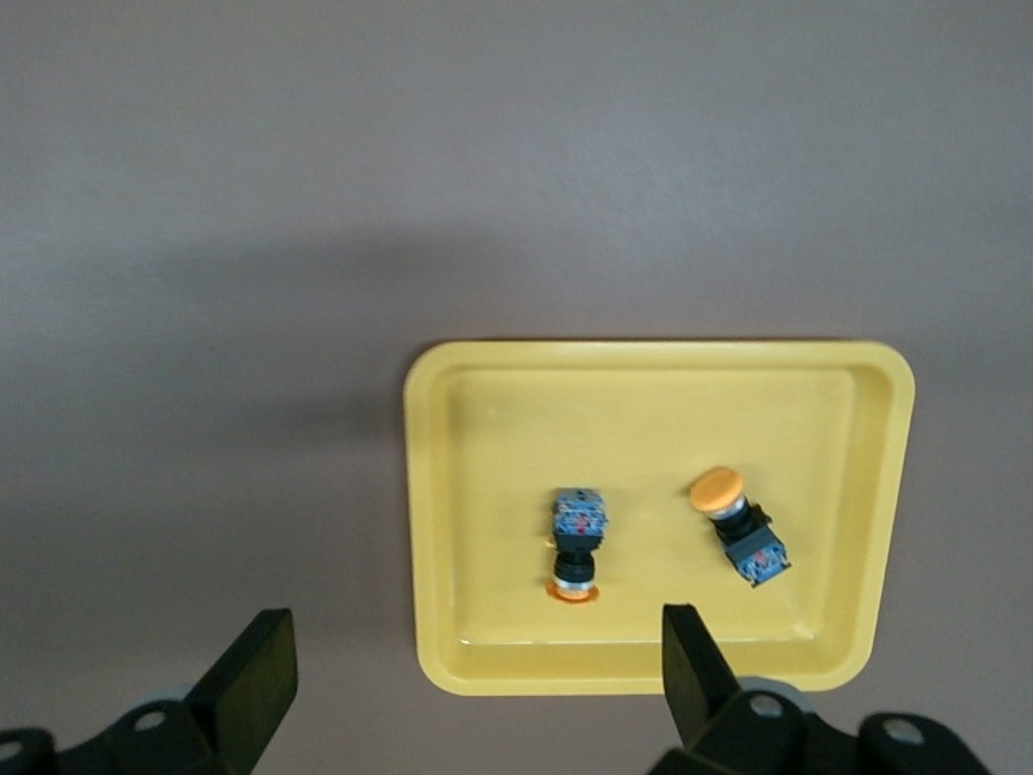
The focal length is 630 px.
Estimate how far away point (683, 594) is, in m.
0.472
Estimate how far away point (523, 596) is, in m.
0.470
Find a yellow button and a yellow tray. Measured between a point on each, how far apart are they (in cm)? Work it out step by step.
Yellow button: pixel (715, 491), depth ≈ 42.2 cm
Yellow tray: pixel (514, 423), depth ≈ 43.5 cm
Difference across the image ≈ 14.4 cm
Depth difference = 43.5 - 42.2 = 1.3 cm
Straight-line distance = √(difference across the image² + depth difference²) = √(14.4² + 1.3²) = 14.5 cm
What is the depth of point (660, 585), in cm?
47.0
